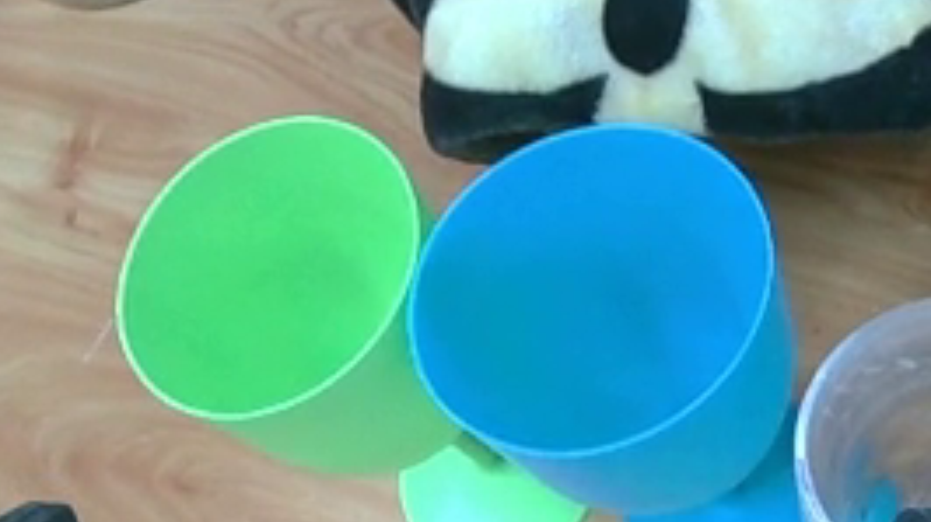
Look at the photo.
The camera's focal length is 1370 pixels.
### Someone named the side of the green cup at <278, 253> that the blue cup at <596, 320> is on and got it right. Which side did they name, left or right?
Right

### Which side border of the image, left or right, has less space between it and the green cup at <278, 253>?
Left

